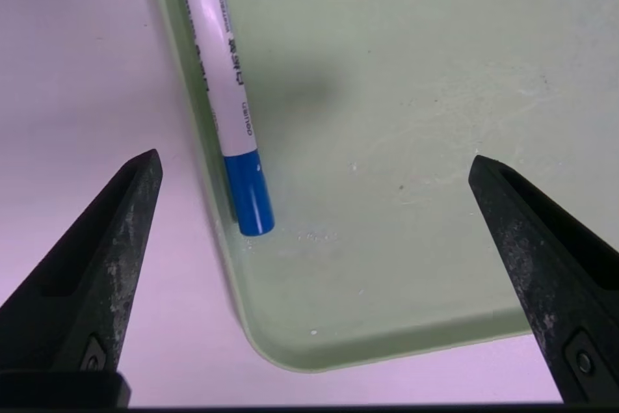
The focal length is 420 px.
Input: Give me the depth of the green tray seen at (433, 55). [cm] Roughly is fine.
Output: Approximately 18 centimetres.
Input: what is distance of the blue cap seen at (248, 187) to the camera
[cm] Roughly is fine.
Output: Approximately 18 centimetres.
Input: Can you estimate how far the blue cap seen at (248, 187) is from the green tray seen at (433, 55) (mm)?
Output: Approximately 100 millimetres.
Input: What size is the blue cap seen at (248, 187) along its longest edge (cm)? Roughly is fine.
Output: Approximately 4 centimetres.
